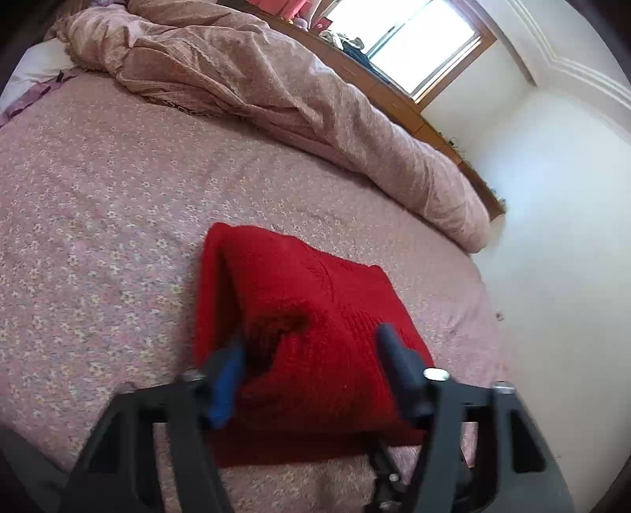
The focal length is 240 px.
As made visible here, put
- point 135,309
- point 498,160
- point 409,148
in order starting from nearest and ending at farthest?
point 135,309 < point 409,148 < point 498,160

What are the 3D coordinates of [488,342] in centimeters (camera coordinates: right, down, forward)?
(48.5, 21.9, 53.3)

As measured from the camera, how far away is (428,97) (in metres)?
2.008

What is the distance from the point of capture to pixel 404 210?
0.647 metres

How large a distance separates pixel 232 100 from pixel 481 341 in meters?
0.791

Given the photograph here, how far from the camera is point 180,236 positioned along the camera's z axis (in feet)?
0.733

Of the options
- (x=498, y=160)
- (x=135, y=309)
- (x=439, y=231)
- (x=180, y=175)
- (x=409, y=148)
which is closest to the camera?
(x=135, y=309)

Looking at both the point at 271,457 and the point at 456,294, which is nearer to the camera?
the point at 271,457

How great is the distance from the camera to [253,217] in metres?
0.307

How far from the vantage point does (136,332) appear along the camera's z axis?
0.151 m

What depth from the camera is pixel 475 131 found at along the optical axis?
2.128 m

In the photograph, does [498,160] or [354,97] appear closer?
[354,97]

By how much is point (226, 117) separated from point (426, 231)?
607 mm

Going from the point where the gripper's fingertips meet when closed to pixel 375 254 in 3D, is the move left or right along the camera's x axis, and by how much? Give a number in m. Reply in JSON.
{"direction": "right", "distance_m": 0.108}

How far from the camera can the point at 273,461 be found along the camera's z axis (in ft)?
0.523

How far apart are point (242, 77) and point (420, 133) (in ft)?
7.332

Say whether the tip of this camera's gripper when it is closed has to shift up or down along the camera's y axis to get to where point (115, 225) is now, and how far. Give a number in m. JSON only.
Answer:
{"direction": "up", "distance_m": 0.074}

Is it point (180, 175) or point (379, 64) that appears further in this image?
point (379, 64)

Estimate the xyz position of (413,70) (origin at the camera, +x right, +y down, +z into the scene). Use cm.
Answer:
(107.5, -215.2, 187.7)

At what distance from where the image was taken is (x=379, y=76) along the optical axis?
1.696 m

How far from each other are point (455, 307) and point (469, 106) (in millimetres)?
2798

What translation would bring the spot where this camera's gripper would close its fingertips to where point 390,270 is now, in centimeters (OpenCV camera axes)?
(13.5, -2.4, 29.8)

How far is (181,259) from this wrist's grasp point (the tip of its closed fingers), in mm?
159

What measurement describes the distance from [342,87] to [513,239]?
199.2 cm

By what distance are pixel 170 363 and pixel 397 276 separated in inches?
15.30

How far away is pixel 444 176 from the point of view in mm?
652

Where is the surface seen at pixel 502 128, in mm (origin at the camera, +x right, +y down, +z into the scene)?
(2131, -1557, 1823)
